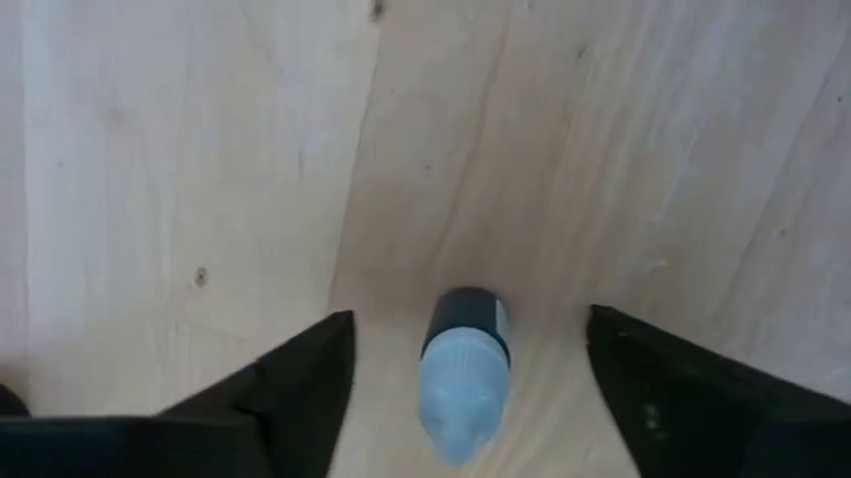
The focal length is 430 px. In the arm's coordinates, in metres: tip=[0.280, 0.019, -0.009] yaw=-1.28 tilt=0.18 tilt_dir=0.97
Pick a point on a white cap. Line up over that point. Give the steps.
White cap: at (466, 376)
Going straight down, the gripper lands at: (469, 318)
Offset right in the image ≈ 0.001 m
Offset up in the image ≈ 0.003 m
Image right, in the arm's axes = (cos(yaw), sin(yaw)) = (cos(-1.28), sin(-1.28)) = (0.287, -0.958)
Image up, in the arm's axes = (-sin(yaw), cos(yaw)) = (0.958, 0.287)
Move = offset right * image right + offset up * image up = 0.001 * (0.287, -0.958) + 0.003 * (0.958, 0.287) = (0.003, 0.000) m
Goal = tip + move = (0.280, 0.019) + (0.003, 0.000) = (0.283, 0.019) m
Distance to move = sqrt(0.003^2 + 0.000^2) = 0.003 m
Lined up before the move (within 0.02 m)? 0.003 < 0.02, so yes
